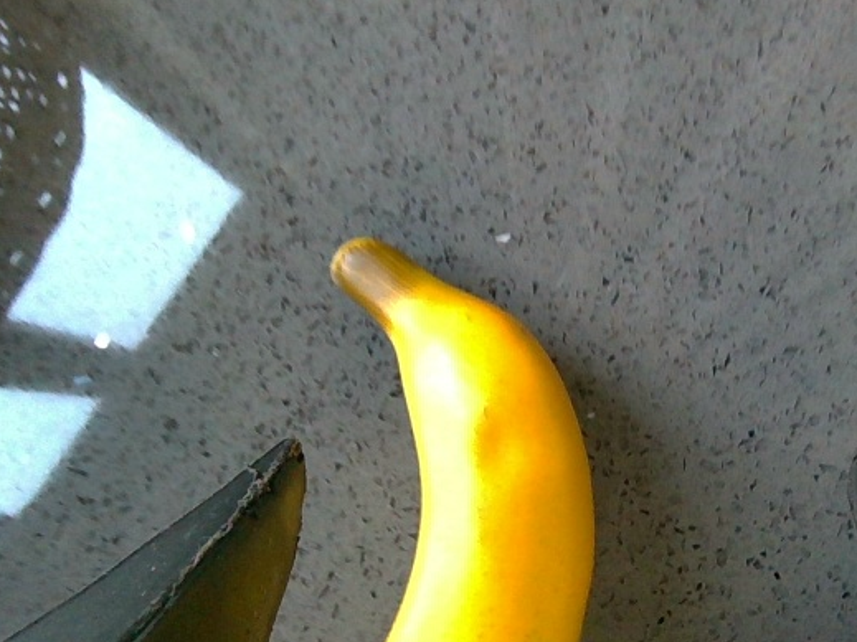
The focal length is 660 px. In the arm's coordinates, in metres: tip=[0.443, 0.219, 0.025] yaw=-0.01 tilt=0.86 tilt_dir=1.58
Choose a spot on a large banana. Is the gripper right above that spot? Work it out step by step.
Large banana: at (487, 621)
Going straight down, the gripper lands at: (563, 483)
Gap right in the image ≈ -0.015 m
Gap up in the image ≈ -0.026 m
Image right, in the arm's axes = (cos(yaw), sin(yaw)) = (cos(-0.01), sin(-0.01)) = (1.000, -0.010)
Image up, in the arm's axes = (-sin(yaw), cos(yaw)) = (0.010, 1.000)
Move = gap right · image right + gap up · image up = -0.015 · (1.000, -0.010) + (-0.026) · (0.010, 1.000) = (-0.015, -0.026) m
New position = tip + move = (0.443, 0.219) + (-0.015, -0.026) = (0.428, 0.193) m
Length of the move = √((-0.015)² + (-0.026)²) = 0.030 m
Lined up (within 0.02 m)? 0.030 ≥ 0.02, so no
